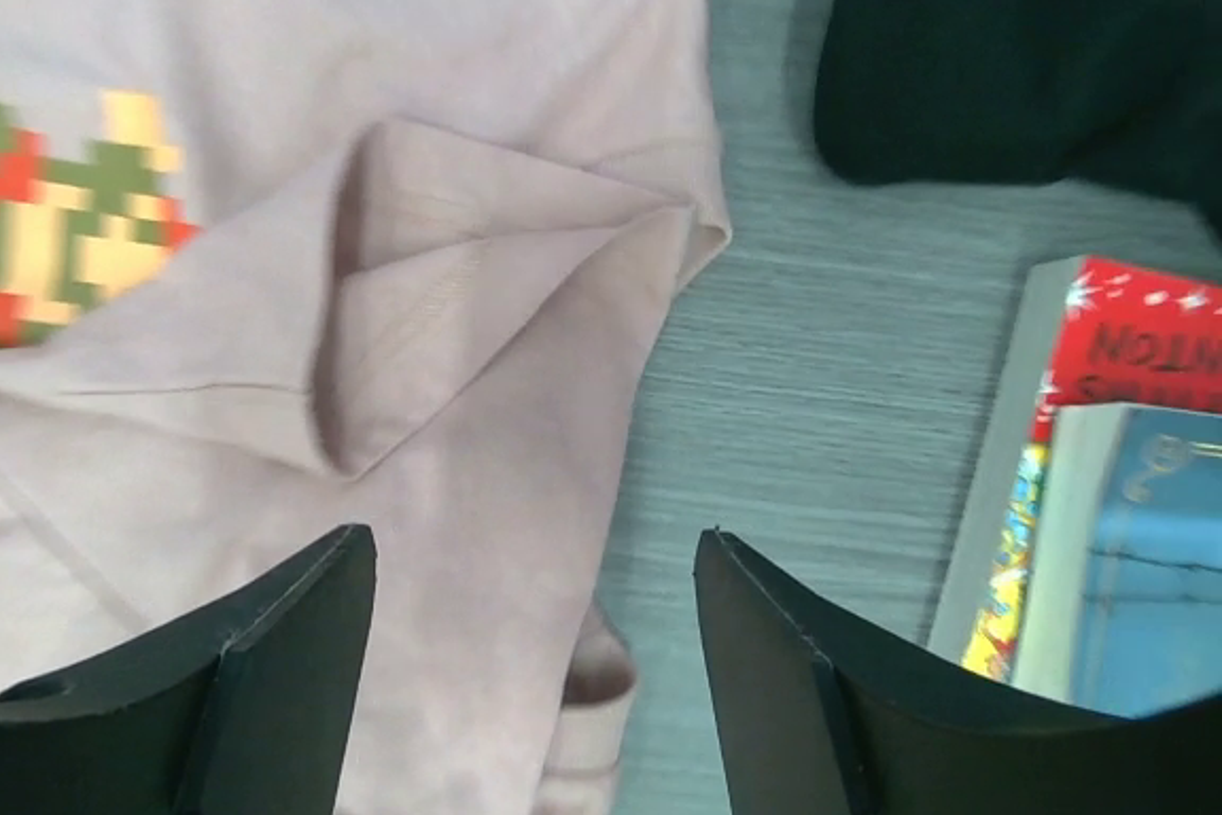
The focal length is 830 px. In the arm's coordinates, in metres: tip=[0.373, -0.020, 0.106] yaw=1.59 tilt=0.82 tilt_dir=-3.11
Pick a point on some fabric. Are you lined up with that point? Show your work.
Fabric: pixel (419, 164)
Going straight down, the gripper lands at: (542, 495)
Error right in the picture: about -0.034 m
Error up in the picture: about 0.092 m
Picture right, in the arm's axes = (cos(yaw), sin(yaw)) = (cos(1.59), sin(1.59)) = (-0.019, 1.000)
Picture up, in the arm's axes = (-sin(yaw), cos(yaw)) = (-1.000, -0.019)
Move = error right * picture right + error up * picture up = -0.034 * (-0.019, 1.000) + 0.092 * (-1.000, -0.019) = (-0.091, -0.036) m
Goal = tip + move = (0.373, -0.020) + (-0.091, -0.036) = (0.282, -0.056) m
Distance to move = sqrt((-0.091)^2 + (-0.036)^2) = 0.098 m
Lined up (within 0.02 m)? 0.098 >= 0.02, so no
